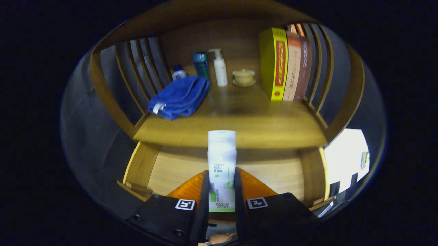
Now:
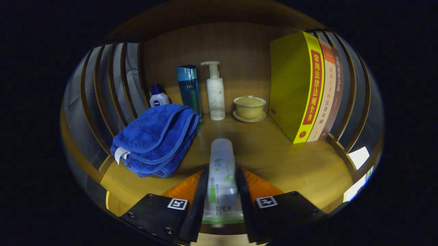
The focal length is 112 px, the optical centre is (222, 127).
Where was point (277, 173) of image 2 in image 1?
[254, 113]
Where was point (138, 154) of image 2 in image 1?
[173, 103]
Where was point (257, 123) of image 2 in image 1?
[249, 87]
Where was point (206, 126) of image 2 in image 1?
[214, 90]
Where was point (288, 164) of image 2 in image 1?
[264, 109]
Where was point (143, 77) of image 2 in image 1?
[165, 60]
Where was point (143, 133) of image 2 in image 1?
[177, 91]
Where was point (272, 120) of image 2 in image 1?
[260, 85]
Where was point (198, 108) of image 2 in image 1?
[208, 78]
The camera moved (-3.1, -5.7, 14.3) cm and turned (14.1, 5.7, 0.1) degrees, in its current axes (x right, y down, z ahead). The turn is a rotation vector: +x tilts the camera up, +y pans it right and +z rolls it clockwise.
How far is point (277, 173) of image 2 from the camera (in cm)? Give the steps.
In image 1: (254, 113)
Lens distortion: too large to triangulate
Depth by eye ≈ 15.1 cm
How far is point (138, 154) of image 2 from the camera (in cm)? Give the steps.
In image 1: (173, 103)
Lens distortion: too large to triangulate
Depth by eye ≈ 13.6 cm
